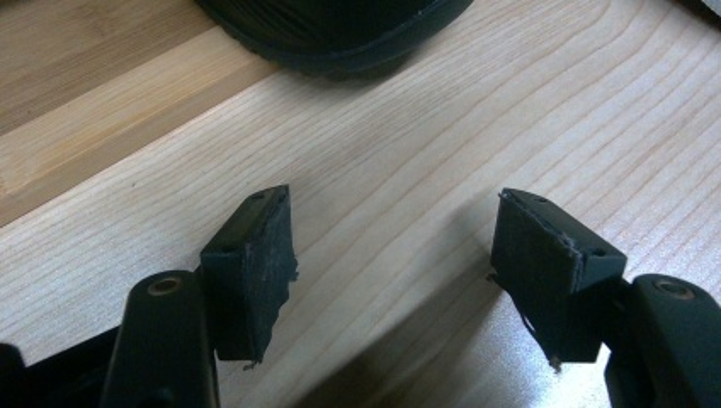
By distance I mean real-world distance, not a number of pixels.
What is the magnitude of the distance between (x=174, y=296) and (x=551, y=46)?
14.6 centimetres

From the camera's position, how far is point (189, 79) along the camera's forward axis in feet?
0.384

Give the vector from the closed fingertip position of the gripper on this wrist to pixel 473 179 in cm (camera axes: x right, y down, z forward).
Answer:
(2.6, -1.5, 0.3)

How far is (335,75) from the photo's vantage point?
0.130 meters

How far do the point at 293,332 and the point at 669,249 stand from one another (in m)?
0.112

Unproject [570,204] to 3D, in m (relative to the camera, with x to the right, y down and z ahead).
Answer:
(0.065, 0.000, 0.114)

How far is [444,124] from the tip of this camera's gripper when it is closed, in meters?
0.040

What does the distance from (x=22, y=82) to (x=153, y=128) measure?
48 mm

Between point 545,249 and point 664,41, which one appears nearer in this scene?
point 545,249

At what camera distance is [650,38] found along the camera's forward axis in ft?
0.451

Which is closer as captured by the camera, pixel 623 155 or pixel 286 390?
pixel 286 390

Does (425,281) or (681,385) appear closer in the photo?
(681,385)

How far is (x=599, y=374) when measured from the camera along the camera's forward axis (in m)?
0.096

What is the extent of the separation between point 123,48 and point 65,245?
0.224 ft

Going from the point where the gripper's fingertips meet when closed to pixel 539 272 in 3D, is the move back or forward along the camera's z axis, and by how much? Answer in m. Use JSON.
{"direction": "back", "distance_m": 0.037}

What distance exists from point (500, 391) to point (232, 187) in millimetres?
95

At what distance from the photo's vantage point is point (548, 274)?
73mm

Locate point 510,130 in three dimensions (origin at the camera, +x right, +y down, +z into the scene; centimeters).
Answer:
(5.0, -2.5, 12.3)

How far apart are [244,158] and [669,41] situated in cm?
16.0

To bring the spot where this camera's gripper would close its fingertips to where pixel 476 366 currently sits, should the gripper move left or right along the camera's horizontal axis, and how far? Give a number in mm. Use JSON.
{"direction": "right", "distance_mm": 21}

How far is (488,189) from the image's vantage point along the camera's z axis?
0.115 metres

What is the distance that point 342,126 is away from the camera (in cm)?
12.3

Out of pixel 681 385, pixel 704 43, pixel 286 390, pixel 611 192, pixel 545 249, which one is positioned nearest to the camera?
pixel 681 385

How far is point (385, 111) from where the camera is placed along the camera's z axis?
0.125 m

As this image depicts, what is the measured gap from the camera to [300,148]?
0.120 m

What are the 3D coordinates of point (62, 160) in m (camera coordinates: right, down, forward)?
(-0.087, -0.013, 0.107)

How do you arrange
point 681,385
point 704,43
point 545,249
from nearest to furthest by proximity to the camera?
point 681,385 → point 545,249 → point 704,43
